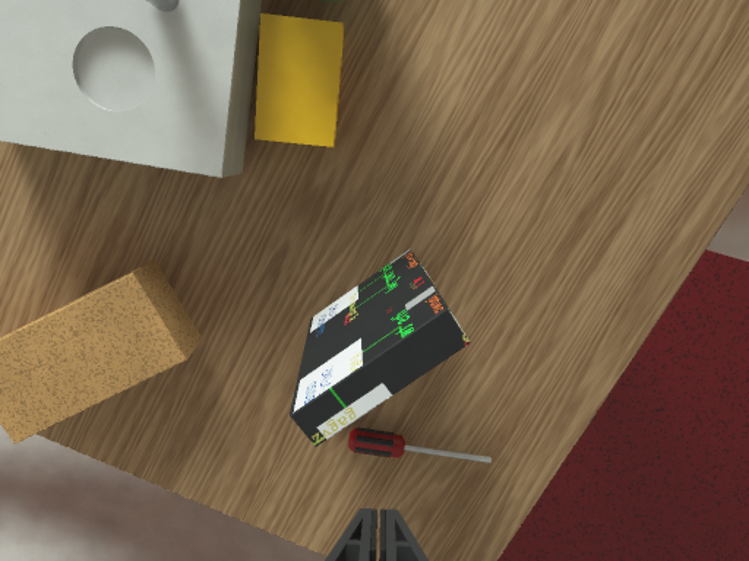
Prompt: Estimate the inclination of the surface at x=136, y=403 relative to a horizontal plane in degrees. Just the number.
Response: 0

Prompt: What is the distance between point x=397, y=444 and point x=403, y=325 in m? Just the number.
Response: 0.193

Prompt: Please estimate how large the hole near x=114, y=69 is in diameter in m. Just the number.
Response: 0.047

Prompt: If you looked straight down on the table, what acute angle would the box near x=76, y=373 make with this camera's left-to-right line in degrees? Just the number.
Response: 26

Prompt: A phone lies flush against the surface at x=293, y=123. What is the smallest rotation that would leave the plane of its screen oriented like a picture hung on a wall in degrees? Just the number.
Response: 90

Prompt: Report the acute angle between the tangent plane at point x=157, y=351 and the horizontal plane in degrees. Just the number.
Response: 0

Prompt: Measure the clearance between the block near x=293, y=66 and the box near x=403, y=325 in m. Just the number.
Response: 0.094

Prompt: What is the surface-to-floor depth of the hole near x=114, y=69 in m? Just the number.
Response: 0.006

